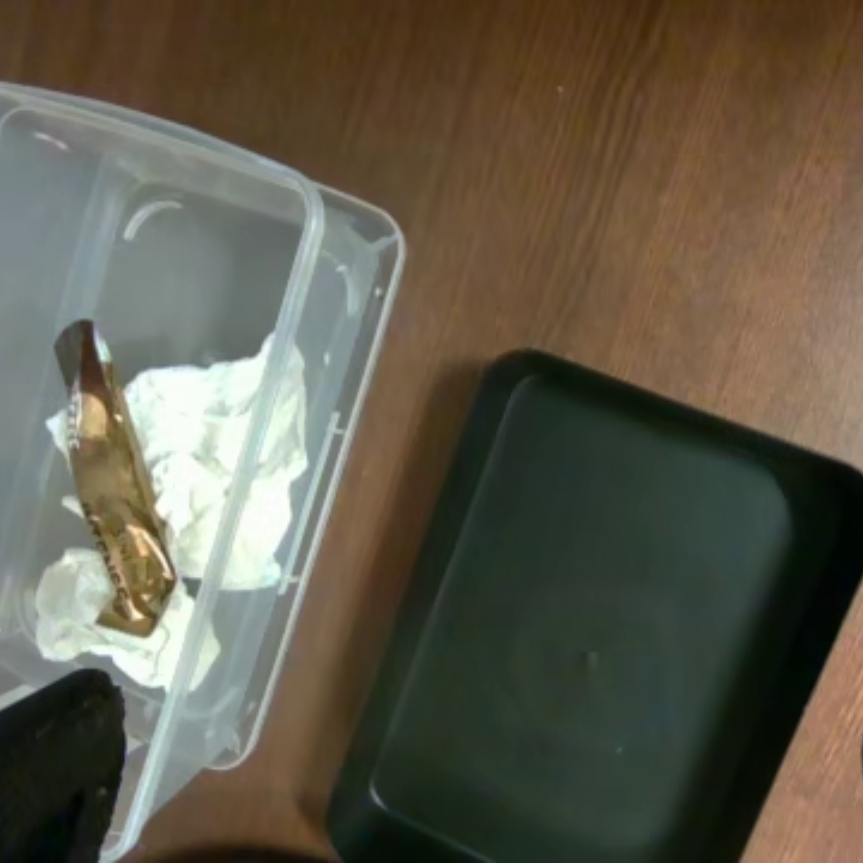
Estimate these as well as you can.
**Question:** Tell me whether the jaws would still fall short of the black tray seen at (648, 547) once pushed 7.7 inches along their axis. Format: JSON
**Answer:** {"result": true}

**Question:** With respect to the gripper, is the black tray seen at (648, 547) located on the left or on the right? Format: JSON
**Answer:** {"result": "right"}

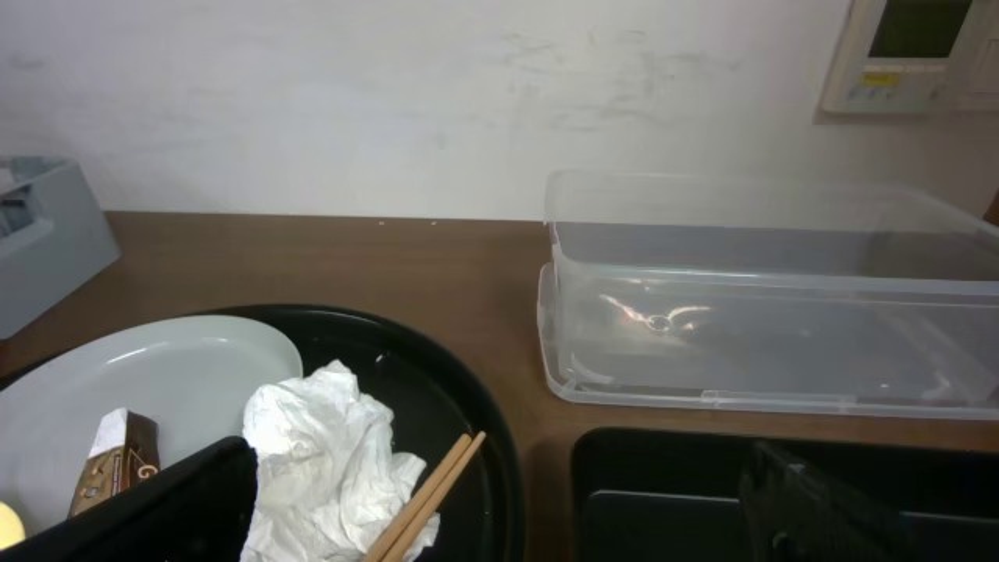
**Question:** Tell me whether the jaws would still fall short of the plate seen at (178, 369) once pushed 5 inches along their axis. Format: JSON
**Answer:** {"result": true}

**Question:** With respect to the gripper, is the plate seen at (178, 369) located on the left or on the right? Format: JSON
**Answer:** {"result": "left"}

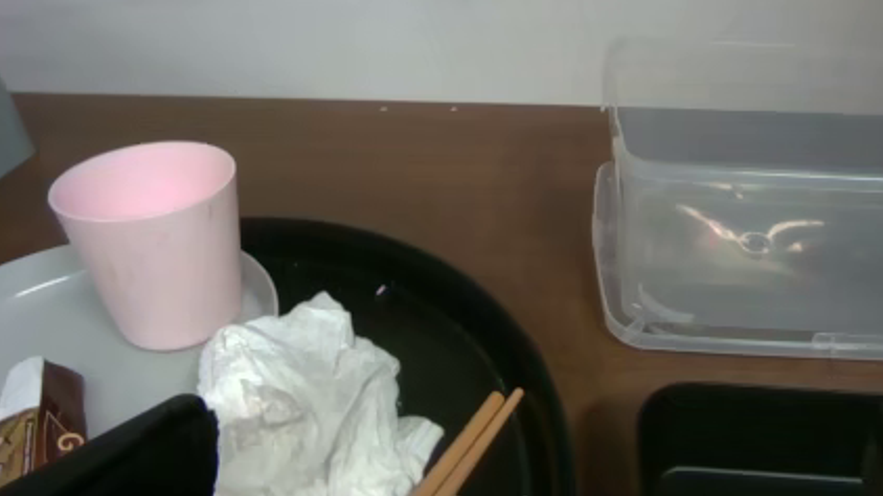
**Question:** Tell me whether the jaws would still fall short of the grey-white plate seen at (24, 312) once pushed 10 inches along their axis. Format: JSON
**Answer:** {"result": false}

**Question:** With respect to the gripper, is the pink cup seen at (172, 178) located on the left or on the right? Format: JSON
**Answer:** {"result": "left"}

